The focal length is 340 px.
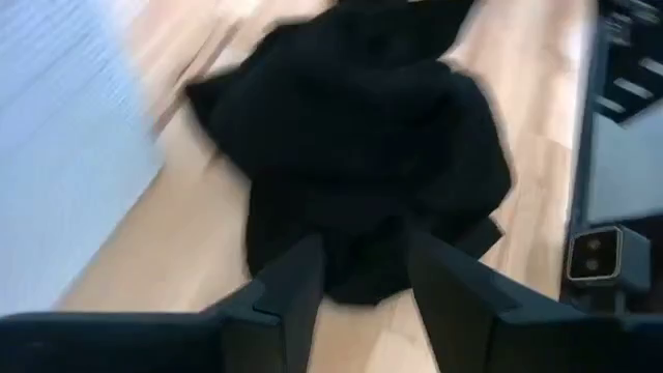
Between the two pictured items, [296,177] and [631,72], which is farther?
[631,72]

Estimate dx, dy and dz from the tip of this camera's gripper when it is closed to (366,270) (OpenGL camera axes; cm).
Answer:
(1.4, -4.3, -14.7)

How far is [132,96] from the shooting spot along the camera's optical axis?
18.9cm

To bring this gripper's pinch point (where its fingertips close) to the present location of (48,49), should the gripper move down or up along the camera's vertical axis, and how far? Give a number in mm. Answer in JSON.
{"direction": "up", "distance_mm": 73}

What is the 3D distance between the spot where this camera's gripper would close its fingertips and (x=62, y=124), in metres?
0.149

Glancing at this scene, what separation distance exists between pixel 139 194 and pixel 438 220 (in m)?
0.234

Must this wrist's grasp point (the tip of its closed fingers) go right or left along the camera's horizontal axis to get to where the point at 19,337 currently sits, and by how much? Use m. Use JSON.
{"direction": "left", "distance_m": 0.044}

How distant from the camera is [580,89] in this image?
38.8cm

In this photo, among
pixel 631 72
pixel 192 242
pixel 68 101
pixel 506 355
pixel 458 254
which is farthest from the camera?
pixel 631 72

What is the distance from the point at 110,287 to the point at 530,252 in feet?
1.120

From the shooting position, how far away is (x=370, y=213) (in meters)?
0.267

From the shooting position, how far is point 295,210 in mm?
263

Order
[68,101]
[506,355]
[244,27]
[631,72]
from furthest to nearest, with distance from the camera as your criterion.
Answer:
[631,72] > [244,27] > [68,101] > [506,355]

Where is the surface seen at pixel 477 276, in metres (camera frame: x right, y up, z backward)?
(0.030, -0.018, -0.071)

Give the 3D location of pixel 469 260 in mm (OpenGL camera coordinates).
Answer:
(32, -17, -80)

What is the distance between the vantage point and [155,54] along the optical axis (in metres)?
0.307

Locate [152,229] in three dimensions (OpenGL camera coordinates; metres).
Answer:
(-0.137, -0.030, -0.251)

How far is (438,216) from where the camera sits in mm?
268

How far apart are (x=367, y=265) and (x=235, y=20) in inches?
10.74

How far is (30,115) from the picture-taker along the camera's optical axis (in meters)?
0.134

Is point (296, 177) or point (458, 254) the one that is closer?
point (458, 254)

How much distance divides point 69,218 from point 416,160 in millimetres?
238

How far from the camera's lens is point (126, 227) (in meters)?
0.249

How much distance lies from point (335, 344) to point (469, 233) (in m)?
0.137

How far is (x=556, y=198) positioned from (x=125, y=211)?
38.3cm

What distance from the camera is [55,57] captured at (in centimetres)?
13.2

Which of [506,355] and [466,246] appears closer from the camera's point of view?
[506,355]
